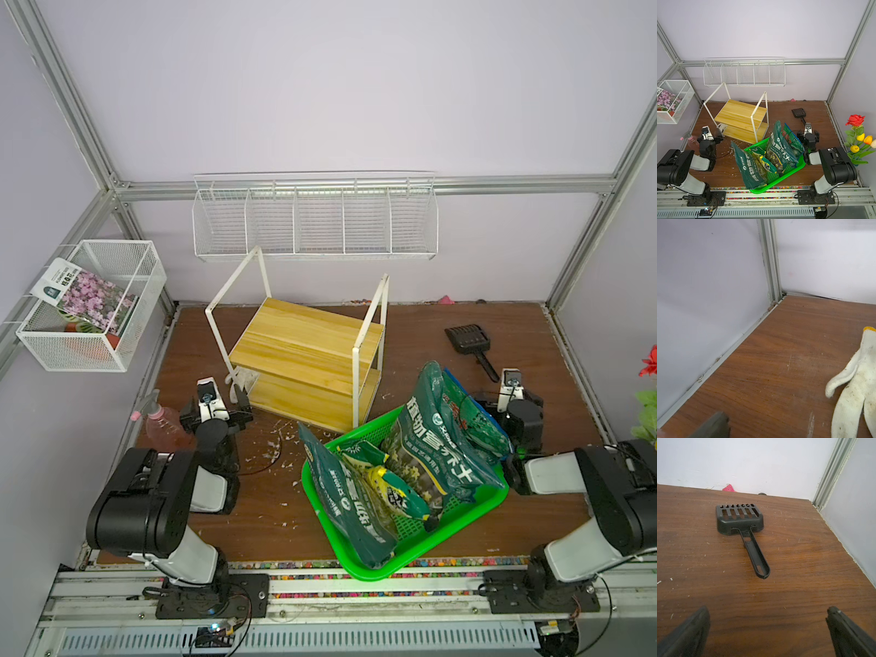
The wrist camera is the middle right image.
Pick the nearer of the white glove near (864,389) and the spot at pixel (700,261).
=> The white glove near (864,389)
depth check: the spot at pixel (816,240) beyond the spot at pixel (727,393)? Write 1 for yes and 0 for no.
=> 1
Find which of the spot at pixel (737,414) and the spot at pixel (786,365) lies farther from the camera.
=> The spot at pixel (786,365)
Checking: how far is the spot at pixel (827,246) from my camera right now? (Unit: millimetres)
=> Around 419 mm
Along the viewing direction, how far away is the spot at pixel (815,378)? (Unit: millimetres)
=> Around 258 mm
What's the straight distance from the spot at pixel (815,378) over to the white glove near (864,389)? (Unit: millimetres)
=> Around 73 mm
